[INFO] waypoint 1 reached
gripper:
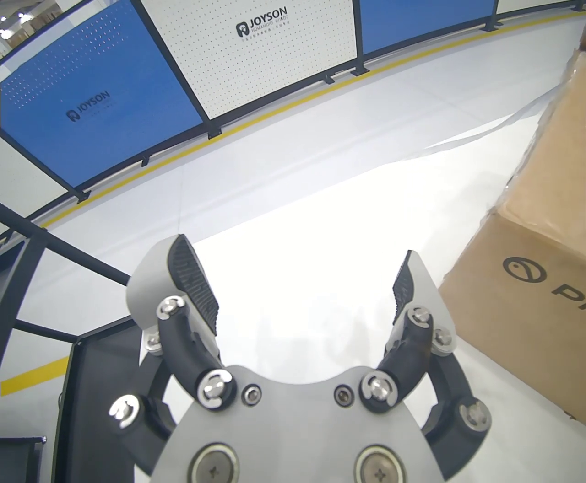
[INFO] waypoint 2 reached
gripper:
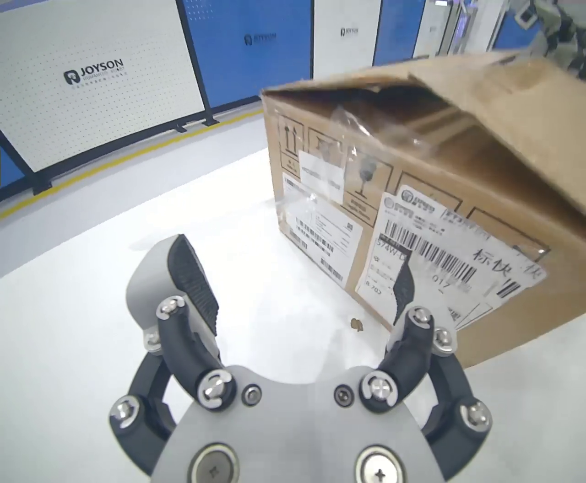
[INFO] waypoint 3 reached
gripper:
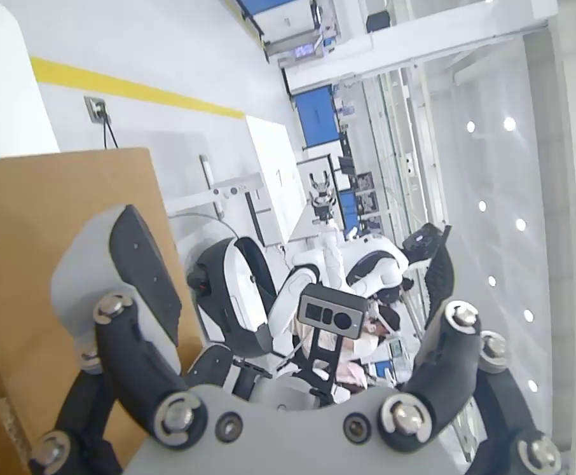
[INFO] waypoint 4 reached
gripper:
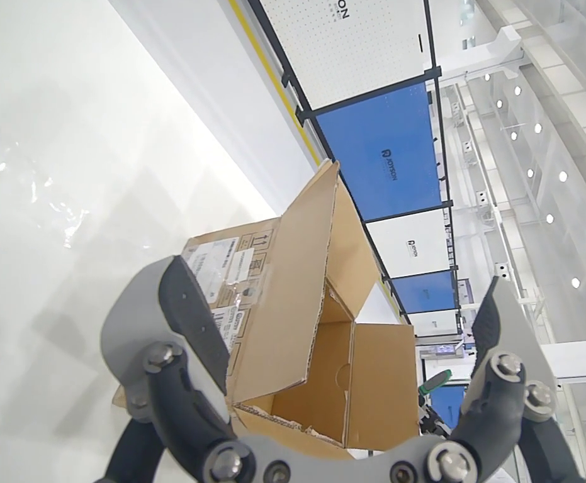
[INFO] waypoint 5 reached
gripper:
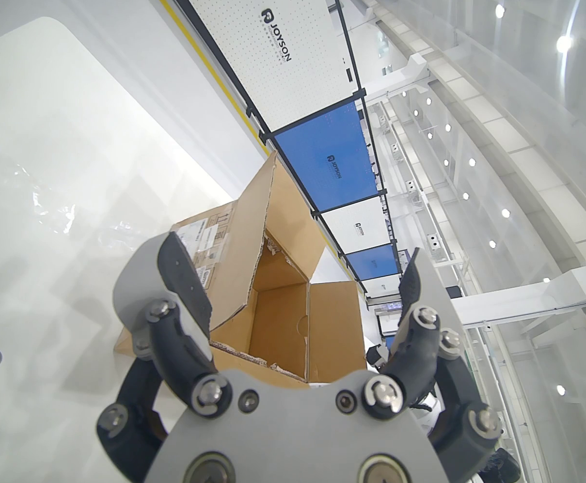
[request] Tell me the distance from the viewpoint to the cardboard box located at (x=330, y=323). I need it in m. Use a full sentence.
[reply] The z-distance from the camera to the cardboard box located at (x=330, y=323) is 0.52 metres.
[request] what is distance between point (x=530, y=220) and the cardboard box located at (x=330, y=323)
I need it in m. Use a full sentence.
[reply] A straight line from point (x=530, y=220) to the cardboard box located at (x=330, y=323) would be 6.02 metres long.
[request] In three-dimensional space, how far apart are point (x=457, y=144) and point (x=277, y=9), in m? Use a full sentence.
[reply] The Euclidean distance from point (x=457, y=144) to point (x=277, y=9) measures 5.80 metres.
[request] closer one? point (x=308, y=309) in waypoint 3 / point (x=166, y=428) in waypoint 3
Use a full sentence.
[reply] Point (x=308, y=309) in waypoint 3 and point (x=166, y=428) in waypoint 3 differ in depth, and the closer of them is point (x=166, y=428) in waypoint 3.
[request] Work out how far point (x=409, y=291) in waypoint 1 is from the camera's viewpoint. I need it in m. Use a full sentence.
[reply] The estimated depth of point (x=409, y=291) in waypoint 1 from the camera is 0.10 metres.
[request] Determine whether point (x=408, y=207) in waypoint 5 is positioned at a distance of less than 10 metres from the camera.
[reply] Yes
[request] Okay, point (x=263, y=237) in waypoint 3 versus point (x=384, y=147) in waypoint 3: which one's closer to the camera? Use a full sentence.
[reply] Of point (x=263, y=237) in waypoint 3 and point (x=384, y=147) in waypoint 3, the camera is closer to point (x=263, y=237) in waypoint 3.
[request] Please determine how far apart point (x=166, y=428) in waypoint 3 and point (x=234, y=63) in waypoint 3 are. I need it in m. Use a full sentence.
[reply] Between point (x=166, y=428) in waypoint 3 and point (x=234, y=63) in waypoint 3, the distance is 3.84 metres.
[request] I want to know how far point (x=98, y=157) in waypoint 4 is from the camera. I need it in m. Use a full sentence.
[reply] The range from the camera to point (x=98, y=157) in waypoint 4 is 0.38 metres.
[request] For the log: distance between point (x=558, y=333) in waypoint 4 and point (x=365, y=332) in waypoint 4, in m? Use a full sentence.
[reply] The distance of point (x=558, y=333) in waypoint 4 from point (x=365, y=332) in waypoint 4 is about 6.80 metres.
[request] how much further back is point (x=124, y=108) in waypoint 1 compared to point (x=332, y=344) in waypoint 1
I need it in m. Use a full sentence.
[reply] Seen from the camera, point (x=124, y=108) in waypoint 1 lies further off than point (x=332, y=344) in waypoint 1 by about 1.43 metres.
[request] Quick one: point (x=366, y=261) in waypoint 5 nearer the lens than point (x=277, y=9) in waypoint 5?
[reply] No
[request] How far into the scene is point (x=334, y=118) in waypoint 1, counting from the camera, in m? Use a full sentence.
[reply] The distance from the camera to point (x=334, y=118) in waypoint 1 is 1.66 metres.
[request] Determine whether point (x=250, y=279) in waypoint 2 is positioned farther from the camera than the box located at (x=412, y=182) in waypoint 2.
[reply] Yes
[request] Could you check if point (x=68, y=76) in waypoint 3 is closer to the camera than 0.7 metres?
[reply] No
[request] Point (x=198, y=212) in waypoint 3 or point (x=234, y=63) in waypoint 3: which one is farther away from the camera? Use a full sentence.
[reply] When point (x=198, y=212) in waypoint 3 and point (x=234, y=63) in waypoint 3 are compared by camera distance, the farther is point (x=234, y=63) in waypoint 3.
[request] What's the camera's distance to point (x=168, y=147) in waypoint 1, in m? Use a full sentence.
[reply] The camera depth at point (x=168, y=147) in waypoint 1 is 2.02 metres.
